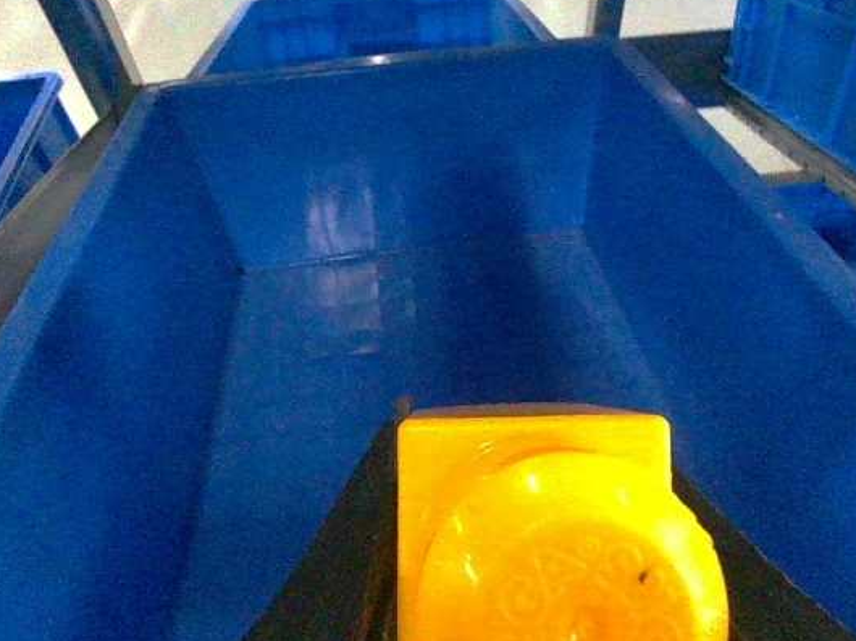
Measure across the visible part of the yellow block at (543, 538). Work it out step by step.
True size ~ 3.0 cm
Edge pixels: (398, 538), (709, 538)
Size in pixels = 709 - 398 = 311 px
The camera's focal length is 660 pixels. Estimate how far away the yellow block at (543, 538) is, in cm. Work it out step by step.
Distance = focal length * true size / size in pixels = 660 * 3.0 / 311 = 6.4 cm
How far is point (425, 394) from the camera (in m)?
0.473
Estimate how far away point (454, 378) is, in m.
0.482
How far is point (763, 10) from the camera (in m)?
0.816
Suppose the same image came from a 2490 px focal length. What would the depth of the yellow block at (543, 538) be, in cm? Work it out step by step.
Distance = focal length * true size / size in pixels = 2490 * 3.0 / 311 = 24.0 cm
